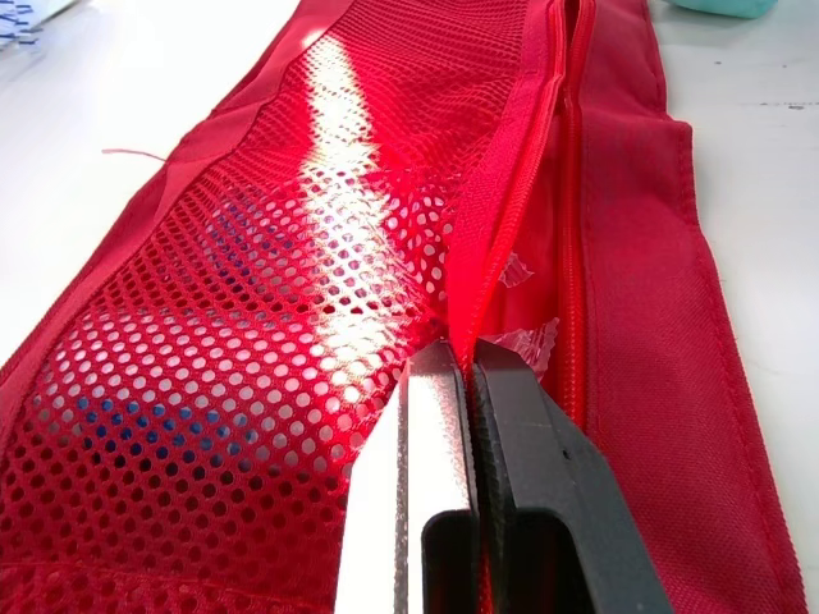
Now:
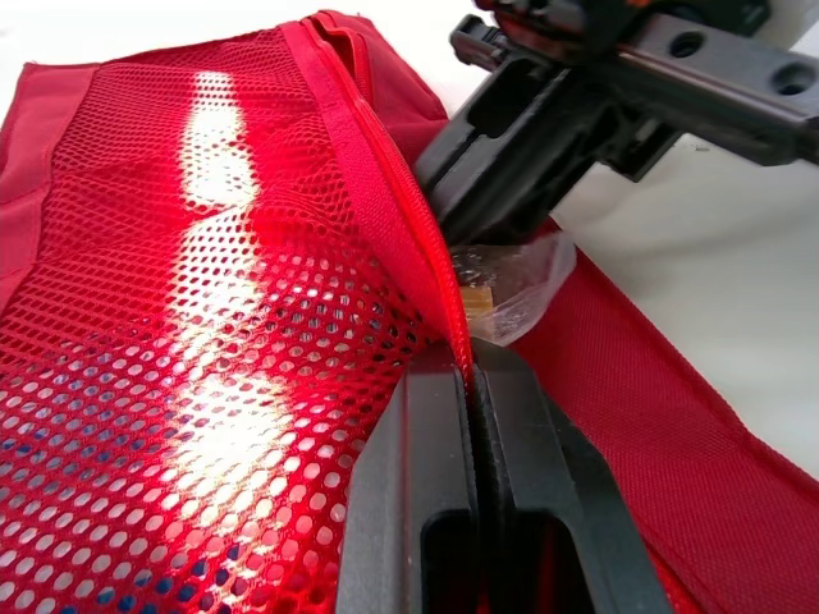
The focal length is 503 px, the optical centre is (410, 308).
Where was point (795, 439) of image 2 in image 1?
out of view
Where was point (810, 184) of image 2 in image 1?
out of view
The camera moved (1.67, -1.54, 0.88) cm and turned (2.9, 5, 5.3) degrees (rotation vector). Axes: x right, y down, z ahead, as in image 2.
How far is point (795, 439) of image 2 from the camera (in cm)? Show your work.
In image 1: out of view, so can't triangulate
Depth by eye ≈ 10.0 cm
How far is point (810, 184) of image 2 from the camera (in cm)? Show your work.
In image 1: out of view, so can't triangulate
Depth by eye ≈ 14.9 cm
